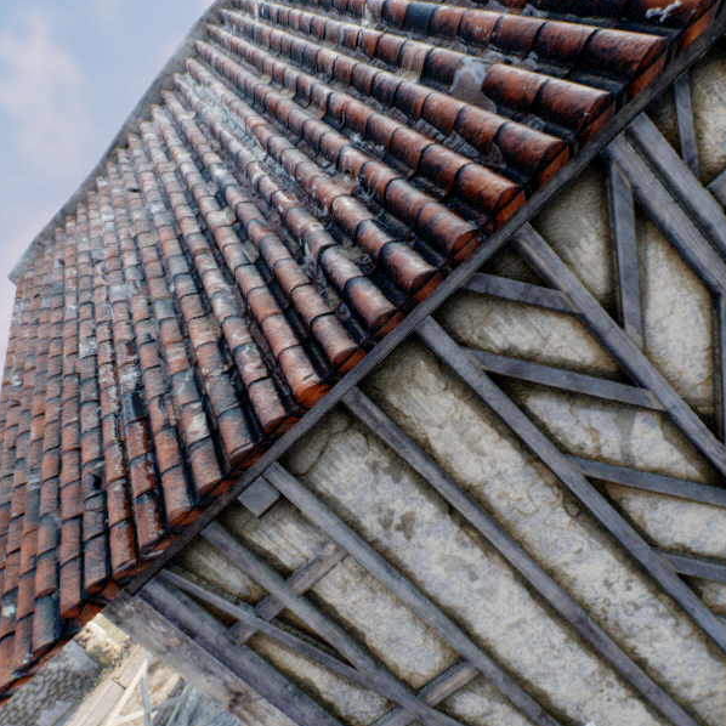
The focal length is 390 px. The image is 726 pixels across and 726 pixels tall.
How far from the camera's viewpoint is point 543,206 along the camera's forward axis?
1.41 metres

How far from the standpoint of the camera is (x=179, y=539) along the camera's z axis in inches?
67.8

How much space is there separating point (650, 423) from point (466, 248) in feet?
3.45

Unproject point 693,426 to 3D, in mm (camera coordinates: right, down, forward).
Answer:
(1301, 252, 1515)

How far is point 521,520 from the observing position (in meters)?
1.67

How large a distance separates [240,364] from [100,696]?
16.7 metres

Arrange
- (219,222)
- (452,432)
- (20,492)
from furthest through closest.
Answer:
(20,492) → (219,222) → (452,432)

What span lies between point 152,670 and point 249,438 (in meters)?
16.8

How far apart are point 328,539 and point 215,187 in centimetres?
225

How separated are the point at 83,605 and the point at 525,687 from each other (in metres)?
2.08

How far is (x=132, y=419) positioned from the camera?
6.50ft

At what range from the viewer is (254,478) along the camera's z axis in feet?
5.39

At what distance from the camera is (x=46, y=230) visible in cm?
430

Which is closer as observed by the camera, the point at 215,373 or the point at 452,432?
the point at 452,432

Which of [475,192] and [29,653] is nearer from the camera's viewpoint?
[475,192]

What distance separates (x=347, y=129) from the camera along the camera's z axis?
1.93 m

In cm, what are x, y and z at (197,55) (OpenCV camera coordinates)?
(-162, -301, 384)

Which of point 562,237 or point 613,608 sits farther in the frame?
point 613,608

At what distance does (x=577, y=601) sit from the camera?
1743 millimetres

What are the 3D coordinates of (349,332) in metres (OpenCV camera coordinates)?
(-0.05, -0.11, 1.44)

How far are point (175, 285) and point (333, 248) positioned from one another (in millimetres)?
1127

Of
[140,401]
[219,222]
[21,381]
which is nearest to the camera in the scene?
[140,401]

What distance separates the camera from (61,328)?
3138 mm
